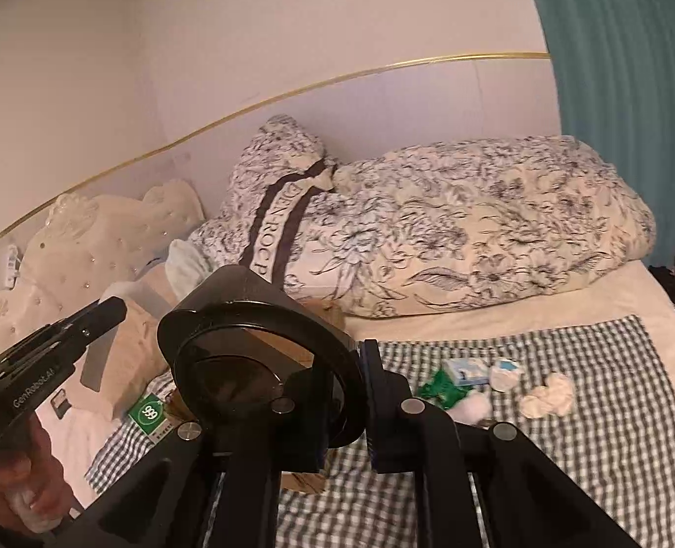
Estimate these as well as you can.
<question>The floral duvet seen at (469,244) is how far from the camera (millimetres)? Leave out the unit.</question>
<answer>582</answer>
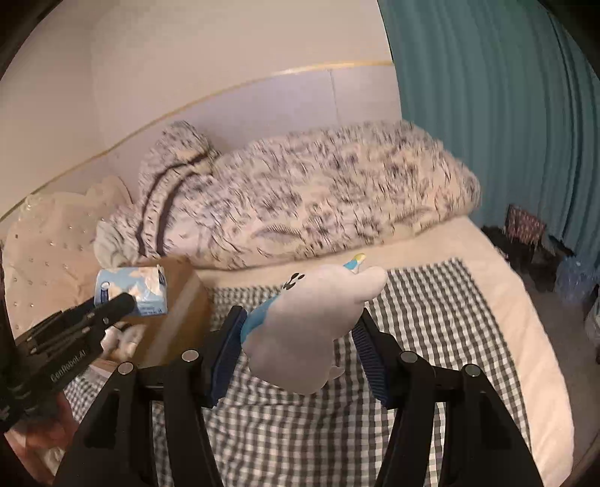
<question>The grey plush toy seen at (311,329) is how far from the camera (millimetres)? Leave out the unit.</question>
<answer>97</answer>
